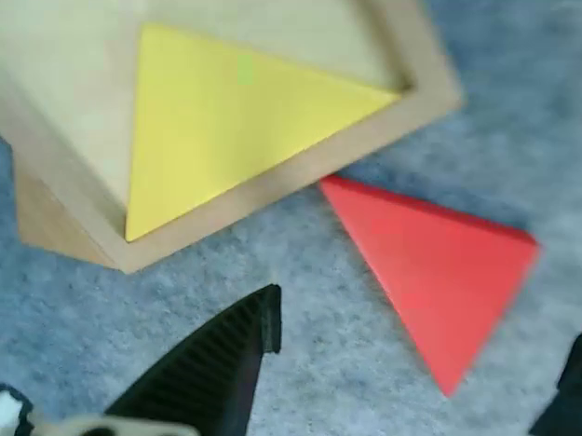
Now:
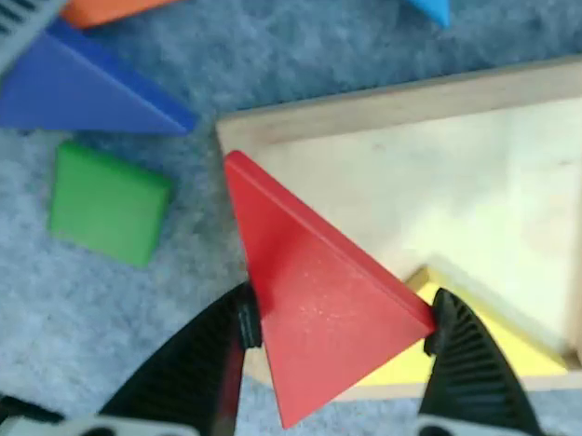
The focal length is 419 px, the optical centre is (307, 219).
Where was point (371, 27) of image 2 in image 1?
out of view
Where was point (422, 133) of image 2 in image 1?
out of view
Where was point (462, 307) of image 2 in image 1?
on the gripper
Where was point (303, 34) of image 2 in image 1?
out of view
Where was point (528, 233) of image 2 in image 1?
out of view
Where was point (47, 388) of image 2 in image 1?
out of view
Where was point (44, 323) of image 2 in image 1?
out of view
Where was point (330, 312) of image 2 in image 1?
out of view
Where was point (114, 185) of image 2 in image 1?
out of view
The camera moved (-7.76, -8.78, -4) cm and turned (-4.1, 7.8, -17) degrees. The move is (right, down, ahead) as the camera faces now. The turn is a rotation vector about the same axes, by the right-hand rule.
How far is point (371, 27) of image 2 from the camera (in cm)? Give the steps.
In image 1: out of view, so can't triangulate
Depth ≈ 11.5 cm
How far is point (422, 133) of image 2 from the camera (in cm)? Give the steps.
In image 1: out of view, so can't triangulate
Depth ≈ 12.5 cm
